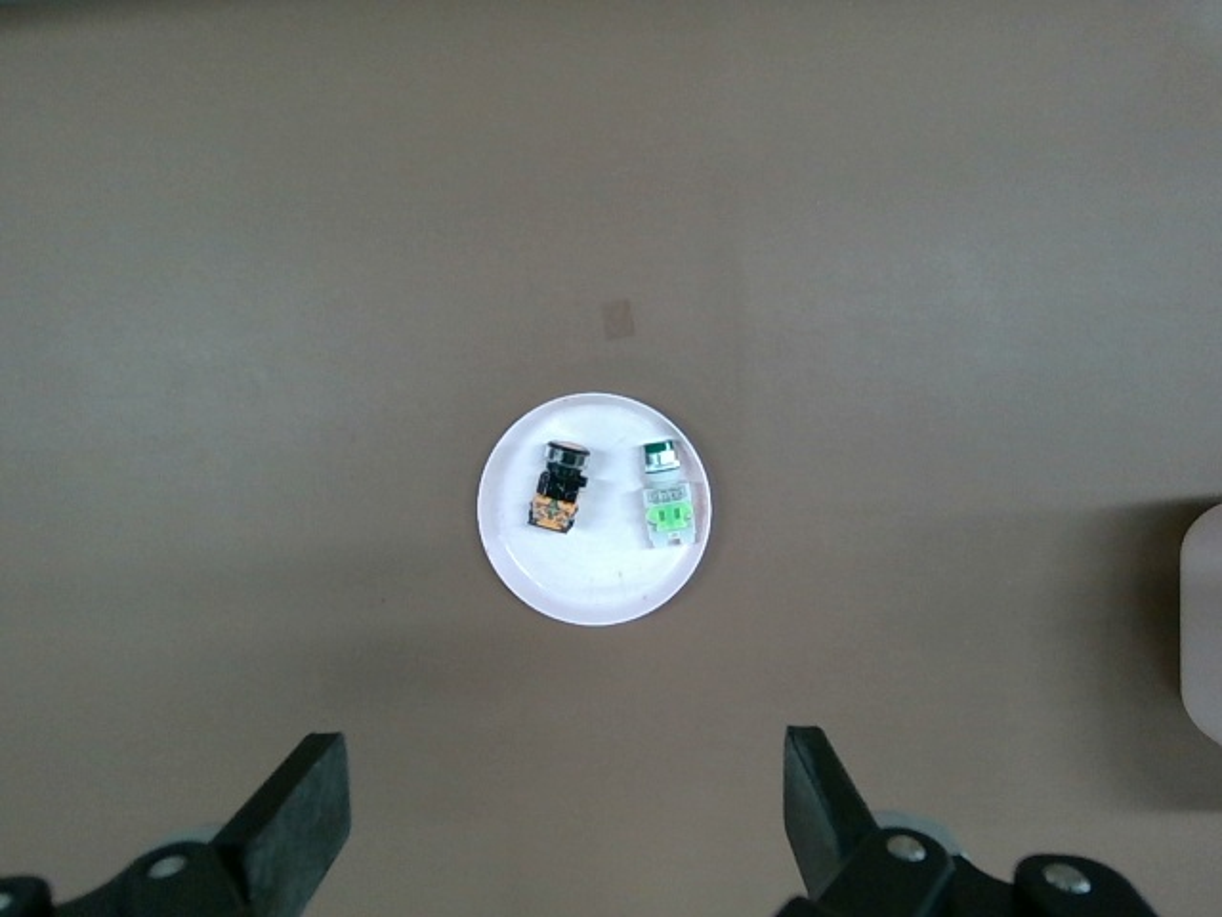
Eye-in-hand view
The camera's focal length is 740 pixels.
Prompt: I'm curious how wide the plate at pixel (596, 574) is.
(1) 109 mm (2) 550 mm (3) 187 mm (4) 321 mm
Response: (3)

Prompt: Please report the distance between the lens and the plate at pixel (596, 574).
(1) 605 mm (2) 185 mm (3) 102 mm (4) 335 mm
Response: (1)

